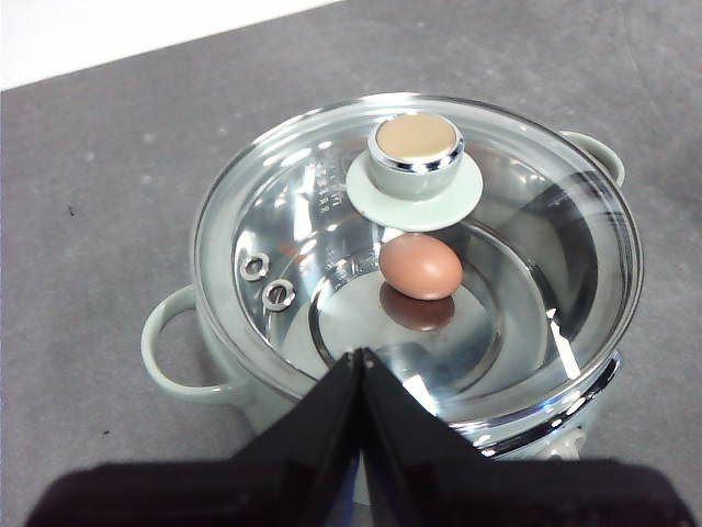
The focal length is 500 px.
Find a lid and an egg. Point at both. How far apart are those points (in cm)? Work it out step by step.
Lid: pixel (293, 293), depth: about 33.1 cm
Egg: pixel (420, 266), depth: about 30.4 cm
Gap across the image: about 8.3 cm
Depth gap = 33.1 - 30.4 = 2.7 cm
Distance = sqrt(gap across the image^2 + depth gap^2) = sqrt(8.3^2 + 2.7^2) = 8.7 cm
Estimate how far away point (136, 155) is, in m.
0.550
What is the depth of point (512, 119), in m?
0.324
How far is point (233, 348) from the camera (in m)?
0.237
